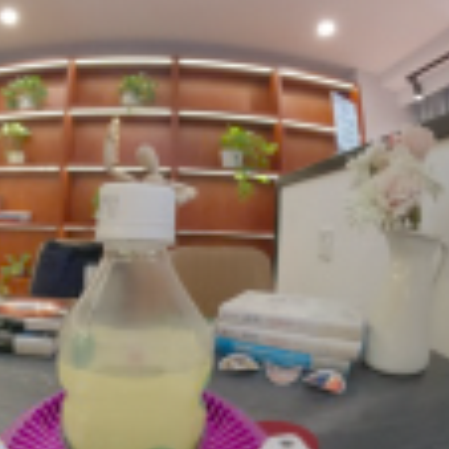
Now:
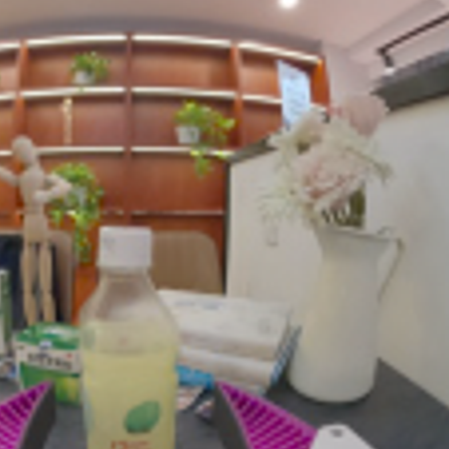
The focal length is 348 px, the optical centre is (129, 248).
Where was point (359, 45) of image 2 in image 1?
[390, 73]
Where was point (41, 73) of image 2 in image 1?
[89, 92]
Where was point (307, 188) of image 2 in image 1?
[388, 199]
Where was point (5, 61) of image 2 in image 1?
[54, 78]
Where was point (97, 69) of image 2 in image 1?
[145, 91]
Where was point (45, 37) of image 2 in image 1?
[93, 57]
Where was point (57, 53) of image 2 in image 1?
[105, 73]
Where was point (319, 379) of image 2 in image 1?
[391, 356]
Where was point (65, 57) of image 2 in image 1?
[113, 78]
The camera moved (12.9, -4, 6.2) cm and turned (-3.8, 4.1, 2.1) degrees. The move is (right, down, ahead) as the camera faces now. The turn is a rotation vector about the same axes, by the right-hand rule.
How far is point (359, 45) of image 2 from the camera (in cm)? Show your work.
In image 1: (390, 73)
Lens distortion: too large to triangulate
Depth ≈ 194.2 cm
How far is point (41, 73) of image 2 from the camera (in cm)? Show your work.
In image 1: (89, 92)
Lens distortion: too large to triangulate
Depth ≈ 236.6 cm
